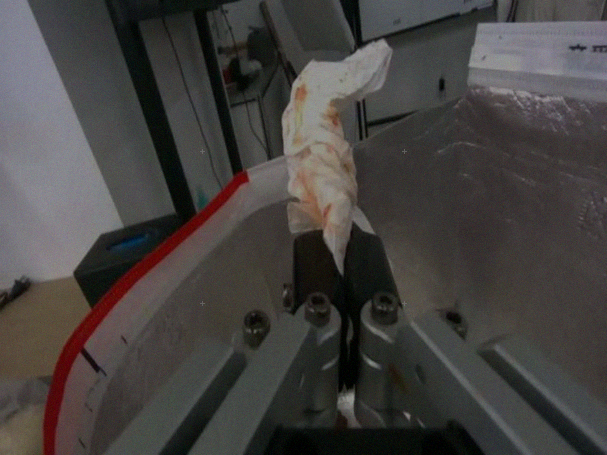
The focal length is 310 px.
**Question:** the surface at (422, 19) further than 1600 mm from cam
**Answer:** yes

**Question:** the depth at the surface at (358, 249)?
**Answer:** Estimated at 120 mm.

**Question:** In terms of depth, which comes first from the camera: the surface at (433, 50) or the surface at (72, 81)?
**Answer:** Looks like the surface at (72, 81).

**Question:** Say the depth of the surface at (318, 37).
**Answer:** 1726 mm, roughly.

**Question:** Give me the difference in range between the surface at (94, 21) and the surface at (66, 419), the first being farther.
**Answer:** Close to 547 mm.

